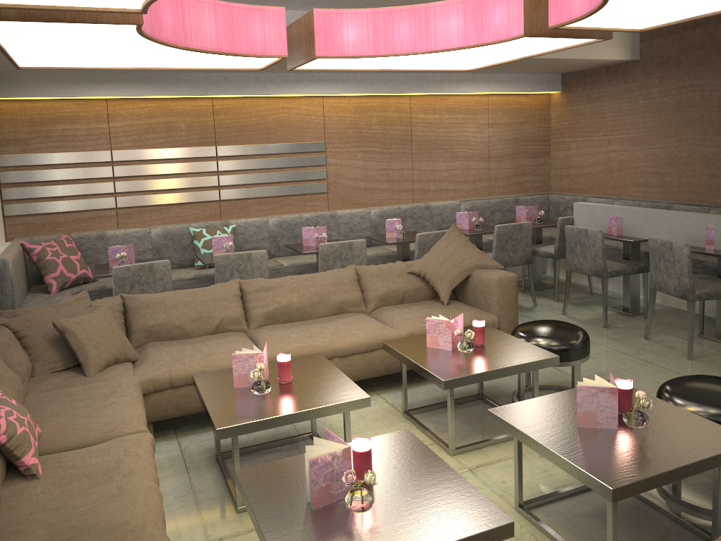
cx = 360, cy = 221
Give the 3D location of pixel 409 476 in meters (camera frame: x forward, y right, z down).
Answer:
(2.01, 0.16, 0.82)

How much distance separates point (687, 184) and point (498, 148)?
6.61 feet

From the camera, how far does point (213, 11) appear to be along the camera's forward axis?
8.63 feet

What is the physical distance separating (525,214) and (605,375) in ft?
8.11

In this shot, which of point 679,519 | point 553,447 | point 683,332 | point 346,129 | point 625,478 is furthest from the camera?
point 346,129

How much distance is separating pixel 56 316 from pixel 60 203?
2306mm

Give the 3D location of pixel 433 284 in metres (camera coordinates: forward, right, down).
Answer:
(4.17, 0.49, 0.42)

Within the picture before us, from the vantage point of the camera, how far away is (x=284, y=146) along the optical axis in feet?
19.7

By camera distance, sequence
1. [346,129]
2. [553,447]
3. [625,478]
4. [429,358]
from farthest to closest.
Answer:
[346,129] > [429,358] > [553,447] > [625,478]

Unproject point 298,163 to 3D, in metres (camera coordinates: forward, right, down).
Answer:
(6.07, -0.61, -0.56)

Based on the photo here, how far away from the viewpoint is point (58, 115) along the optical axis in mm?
5235

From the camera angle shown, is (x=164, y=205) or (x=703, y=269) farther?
(x=164, y=205)

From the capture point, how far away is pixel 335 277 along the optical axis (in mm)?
4085

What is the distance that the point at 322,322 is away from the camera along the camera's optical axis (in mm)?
3883

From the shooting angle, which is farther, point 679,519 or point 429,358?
point 429,358

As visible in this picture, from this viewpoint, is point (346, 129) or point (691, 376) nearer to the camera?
point (691, 376)

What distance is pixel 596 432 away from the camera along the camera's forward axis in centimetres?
226

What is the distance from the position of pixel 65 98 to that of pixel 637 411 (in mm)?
4872

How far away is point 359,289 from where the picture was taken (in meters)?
4.13

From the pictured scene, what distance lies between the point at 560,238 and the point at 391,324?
7.97ft

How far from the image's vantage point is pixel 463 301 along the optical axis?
14.0 ft

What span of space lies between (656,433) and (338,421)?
1.68m

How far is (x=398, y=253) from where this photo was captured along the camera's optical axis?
560 cm
